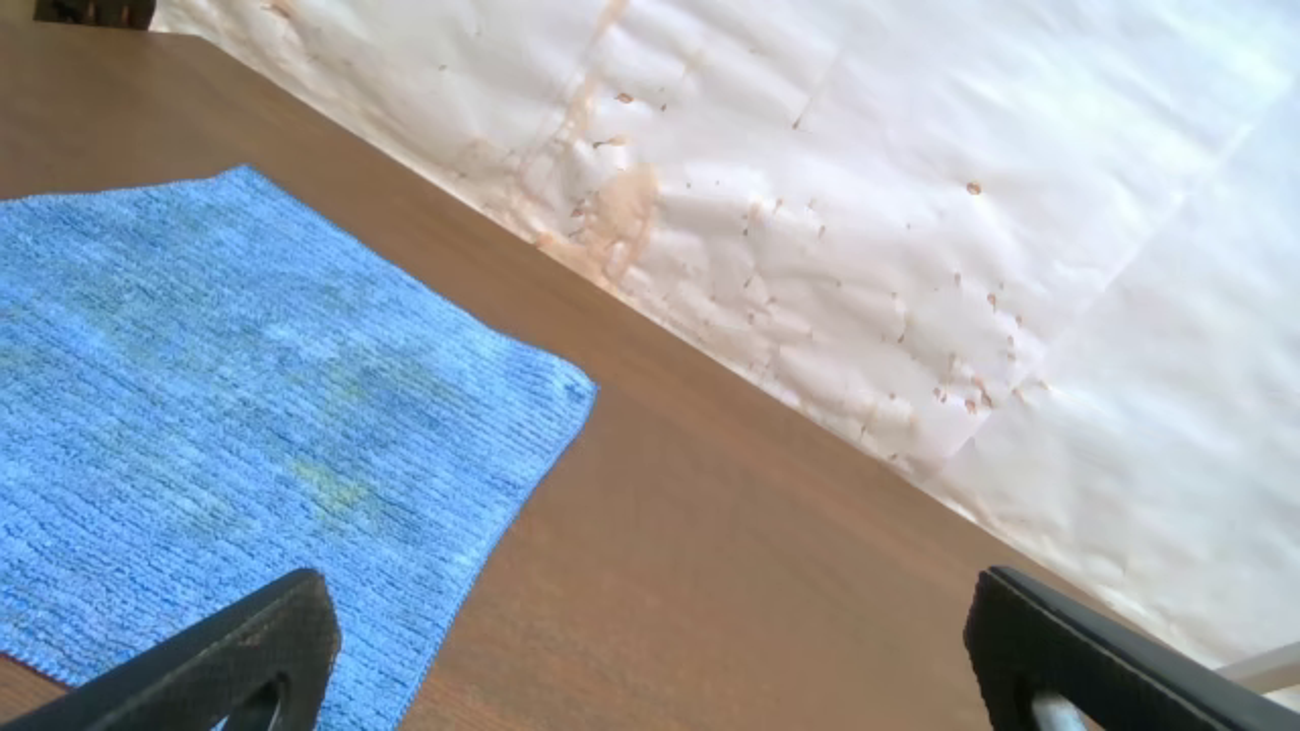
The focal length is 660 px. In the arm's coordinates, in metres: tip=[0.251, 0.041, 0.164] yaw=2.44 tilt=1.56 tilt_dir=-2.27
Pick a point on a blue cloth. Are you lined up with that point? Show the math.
Blue cloth: pixel (204, 407)
Spot straight below the gripper: below the picture
Offset right in the picture ~ -0.142 m
Offset up in the picture ~ 0.172 m
Picture right, in the arm's axes = (cos(yaw), sin(yaw)) = (cos(2.44), sin(2.44)) = (-0.764, 0.645)
Picture up, in the arm's axes = (-sin(yaw), cos(yaw)) = (-0.645, -0.764)
Move = offset right * picture right + offset up * picture up = -0.142 * (-0.764, 0.645) + 0.172 * (-0.645, -0.764) = (-0.002, -0.223) m
New position = tip + move = (0.251, 0.041) + (-0.002, -0.223) = (0.249, -0.182) m
Distance to move = sqrt((-0.002)**2 + (-0.223)**2) = 0.223 m
Lined up (within 0.02 m)? 0.223 >= 0.02, so no
